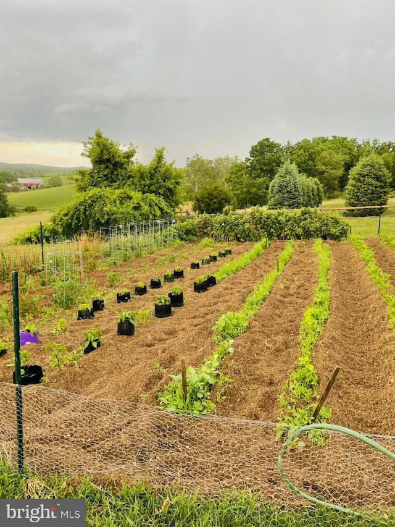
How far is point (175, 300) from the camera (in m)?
7.29
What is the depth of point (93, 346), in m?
5.24
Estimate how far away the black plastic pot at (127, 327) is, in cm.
578.9
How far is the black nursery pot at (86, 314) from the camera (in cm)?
681.6
